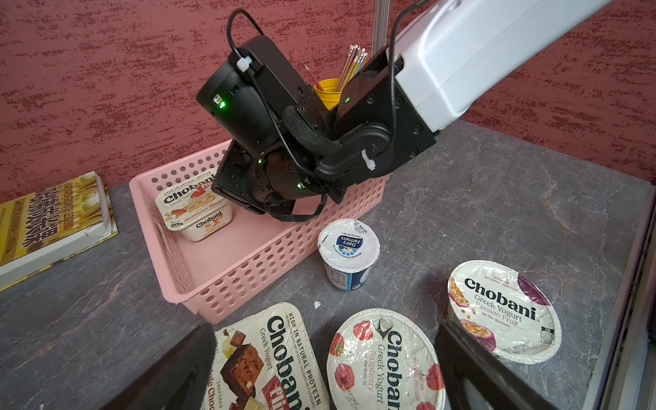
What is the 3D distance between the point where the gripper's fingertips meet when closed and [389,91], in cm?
12.6

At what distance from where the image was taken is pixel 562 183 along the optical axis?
0.43 metres

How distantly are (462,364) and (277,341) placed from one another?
0.19 m

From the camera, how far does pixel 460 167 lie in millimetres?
479

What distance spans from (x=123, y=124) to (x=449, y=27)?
1.943ft

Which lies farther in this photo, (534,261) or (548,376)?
(534,261)

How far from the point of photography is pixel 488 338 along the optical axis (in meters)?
0.21

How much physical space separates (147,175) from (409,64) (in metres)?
0.41

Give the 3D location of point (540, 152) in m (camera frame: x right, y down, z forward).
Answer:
(0.471, -0.103, 0.504)

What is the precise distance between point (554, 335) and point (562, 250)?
0.19 metres

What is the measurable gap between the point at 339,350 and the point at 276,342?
6.3 centimetres

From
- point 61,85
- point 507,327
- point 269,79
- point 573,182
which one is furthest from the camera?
point 573,182

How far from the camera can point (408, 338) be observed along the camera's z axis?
212 millimetres

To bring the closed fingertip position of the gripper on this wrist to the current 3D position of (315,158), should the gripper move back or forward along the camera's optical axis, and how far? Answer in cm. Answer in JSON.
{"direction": "forward", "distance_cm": 8.7}

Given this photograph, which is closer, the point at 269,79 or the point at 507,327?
the point at 269,79

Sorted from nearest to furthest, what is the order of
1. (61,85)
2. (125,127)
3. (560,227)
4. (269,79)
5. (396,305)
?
(269,79) < (396,305) < (560,227) < (61,85) < (125,127)

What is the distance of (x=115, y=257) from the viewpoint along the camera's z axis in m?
0.36

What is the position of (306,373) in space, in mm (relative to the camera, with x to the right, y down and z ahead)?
(-17, 142, 204)

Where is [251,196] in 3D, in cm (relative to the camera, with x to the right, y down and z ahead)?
(-8.6, -0.7, 26.7)

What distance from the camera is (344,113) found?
0.16m

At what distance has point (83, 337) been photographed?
0.909 ft

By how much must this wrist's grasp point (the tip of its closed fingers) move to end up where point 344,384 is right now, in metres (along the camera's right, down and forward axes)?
(0.016, 0.090, 0.095)

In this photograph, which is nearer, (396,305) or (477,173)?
(396,305)

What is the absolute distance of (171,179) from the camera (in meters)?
0.39

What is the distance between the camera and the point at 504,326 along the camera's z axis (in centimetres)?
21.6

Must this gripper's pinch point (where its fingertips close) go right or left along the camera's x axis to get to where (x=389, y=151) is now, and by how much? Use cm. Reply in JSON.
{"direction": "right", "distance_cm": 4.2}

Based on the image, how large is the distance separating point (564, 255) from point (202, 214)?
0.53m
